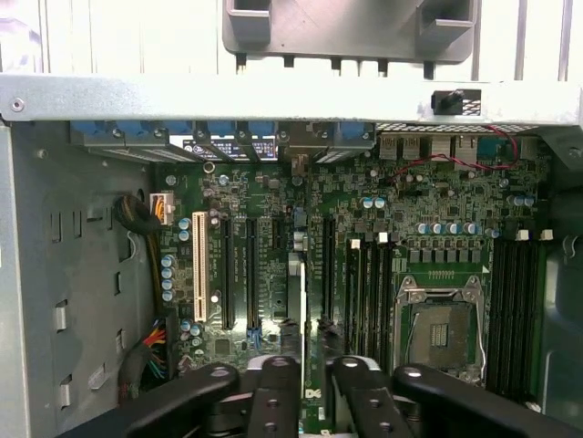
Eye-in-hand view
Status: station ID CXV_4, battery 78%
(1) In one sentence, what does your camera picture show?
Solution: It shows the inside of an open desktop computer or server case, with my black gripper near the slots on its motherboard.
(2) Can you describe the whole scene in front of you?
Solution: I'm looking down into an open metal computer case with a green circuit board inside, fitted with expansion slots, memory slots and a processor socket. Bundled cables run along the left side, and a dark gripper reaches in from the bottom of the view. Above the case there is a grey object on a pale surface.
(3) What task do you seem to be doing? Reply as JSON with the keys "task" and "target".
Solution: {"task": "working on a computer's internal parts, possibly inserting or removing a component", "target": "slot area of the motherboard"}
(4) How far off is point [383, 192] from whoever took this picture? Tell me briefly.
Solution: Close to 29.0cm.
(5) I'd like to know the distance between the motherboard at [438, 237] and point [437, 401]. Tell me briefly.
Solution: It's about 22.5cm.
(6) From the camera, how far is point [33, 364]? Tell me briefly.
Solution: Its depth is about 15.1cm.
(7) Which of the two, point [111, 122] or point [406, 270], is further from the camera? Tell me briefly.
Solution: Point [406, 270] sits farther back.
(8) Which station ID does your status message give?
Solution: CXV_4
